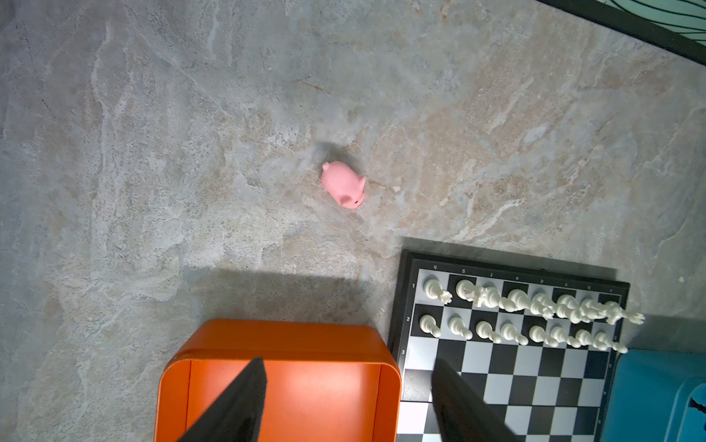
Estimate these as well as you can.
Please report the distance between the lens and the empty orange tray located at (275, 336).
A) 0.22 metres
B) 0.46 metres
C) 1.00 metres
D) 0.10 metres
A
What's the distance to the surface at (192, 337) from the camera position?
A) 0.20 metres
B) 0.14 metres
A
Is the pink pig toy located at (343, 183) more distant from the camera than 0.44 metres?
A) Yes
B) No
B
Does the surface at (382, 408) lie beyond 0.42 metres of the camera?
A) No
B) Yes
A
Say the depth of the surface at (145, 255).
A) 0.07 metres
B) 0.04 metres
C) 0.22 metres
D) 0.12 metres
C
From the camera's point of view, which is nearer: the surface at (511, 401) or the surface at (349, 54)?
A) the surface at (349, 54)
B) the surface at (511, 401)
A
